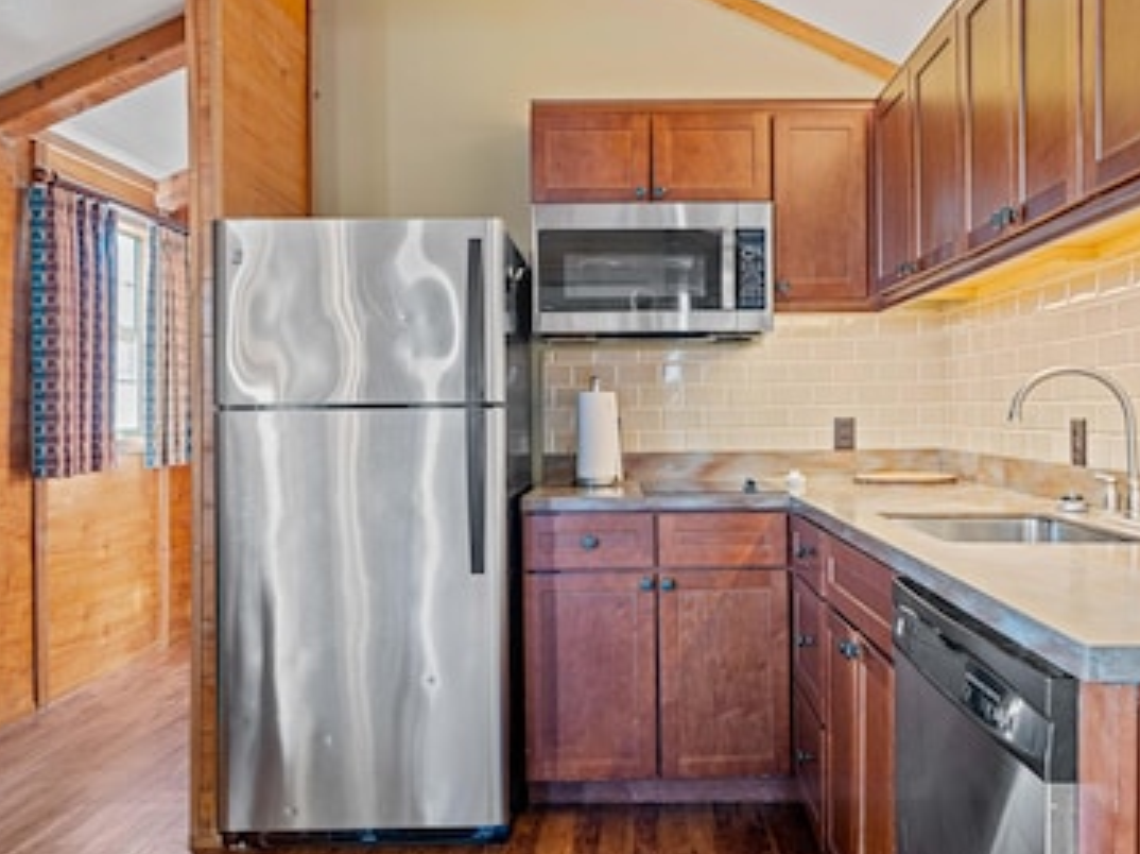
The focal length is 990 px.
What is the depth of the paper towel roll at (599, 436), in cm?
323.8
